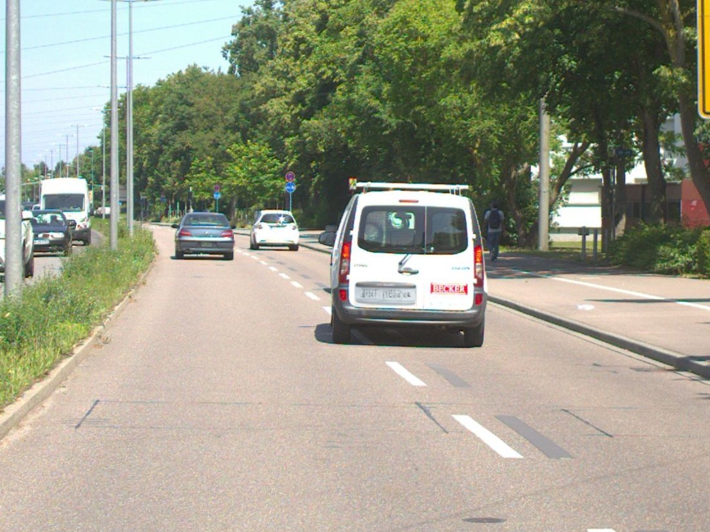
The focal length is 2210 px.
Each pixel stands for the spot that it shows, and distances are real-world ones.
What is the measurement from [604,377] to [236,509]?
33.5ft

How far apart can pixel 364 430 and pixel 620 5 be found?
104ft

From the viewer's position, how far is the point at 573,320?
3061cm

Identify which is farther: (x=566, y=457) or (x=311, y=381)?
(x=311, y=381)

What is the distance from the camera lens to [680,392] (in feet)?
62.7

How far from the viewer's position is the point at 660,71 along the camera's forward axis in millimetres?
53088

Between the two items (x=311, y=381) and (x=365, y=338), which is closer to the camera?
(x=311, y=381)

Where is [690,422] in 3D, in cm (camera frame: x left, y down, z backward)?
(-243, 113, -1606)

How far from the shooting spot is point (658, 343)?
24.9 meters

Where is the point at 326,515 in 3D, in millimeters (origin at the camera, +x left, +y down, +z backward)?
(141, 1217, -10833)

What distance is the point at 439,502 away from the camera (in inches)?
441

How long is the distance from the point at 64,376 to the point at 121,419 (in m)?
2.56

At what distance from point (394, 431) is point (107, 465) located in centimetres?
279

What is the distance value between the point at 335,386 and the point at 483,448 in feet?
15.5

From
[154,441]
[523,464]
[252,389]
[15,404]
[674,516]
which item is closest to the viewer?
[674,516]

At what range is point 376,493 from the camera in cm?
1145

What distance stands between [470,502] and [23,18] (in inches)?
459

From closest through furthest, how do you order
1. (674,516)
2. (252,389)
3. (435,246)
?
(674,516)
(252,389)
(435,246)

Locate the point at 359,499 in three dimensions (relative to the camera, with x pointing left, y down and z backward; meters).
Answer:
(-0.02, 1.19, -11.36)

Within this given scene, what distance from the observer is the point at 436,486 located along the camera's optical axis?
11802mm

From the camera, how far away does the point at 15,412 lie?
14497 mm

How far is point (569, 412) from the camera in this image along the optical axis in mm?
16581

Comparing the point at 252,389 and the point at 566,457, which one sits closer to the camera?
the point at 566,457
